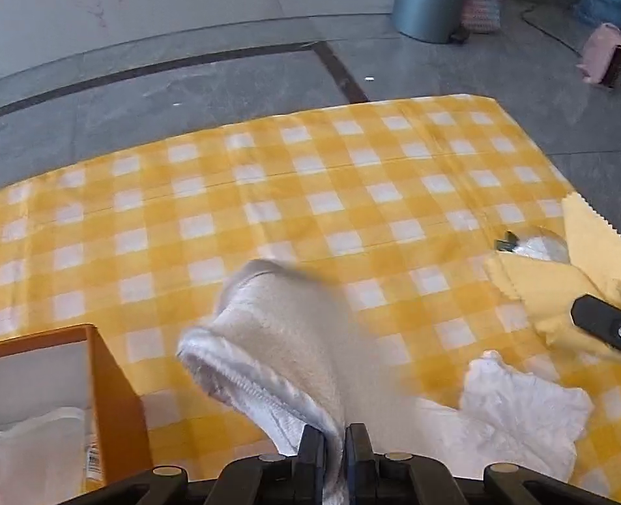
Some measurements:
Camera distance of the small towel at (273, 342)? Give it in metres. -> 0.144 m
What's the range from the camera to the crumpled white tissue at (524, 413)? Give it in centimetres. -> 33.5 cm
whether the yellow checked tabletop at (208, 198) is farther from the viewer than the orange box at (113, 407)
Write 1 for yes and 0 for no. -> 1
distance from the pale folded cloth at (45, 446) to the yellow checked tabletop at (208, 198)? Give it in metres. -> 0.265 m
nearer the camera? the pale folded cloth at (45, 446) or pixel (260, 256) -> The pale folded cloth at (45, 446)
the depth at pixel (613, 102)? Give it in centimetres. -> 149.6 cm
